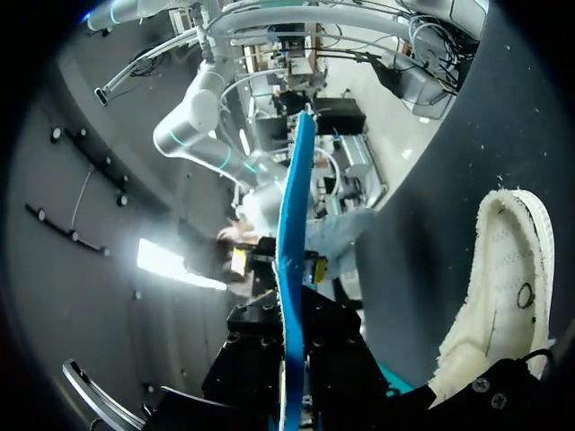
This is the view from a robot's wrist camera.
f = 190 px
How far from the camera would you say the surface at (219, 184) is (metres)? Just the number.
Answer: 4.642
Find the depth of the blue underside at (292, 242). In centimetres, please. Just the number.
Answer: 8.1
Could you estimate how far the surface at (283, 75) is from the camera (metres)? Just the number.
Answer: 3.287
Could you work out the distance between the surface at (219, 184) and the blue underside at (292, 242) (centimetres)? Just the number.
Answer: 504.0
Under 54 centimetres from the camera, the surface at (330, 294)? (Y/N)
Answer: N
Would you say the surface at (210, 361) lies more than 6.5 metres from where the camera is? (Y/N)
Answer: N
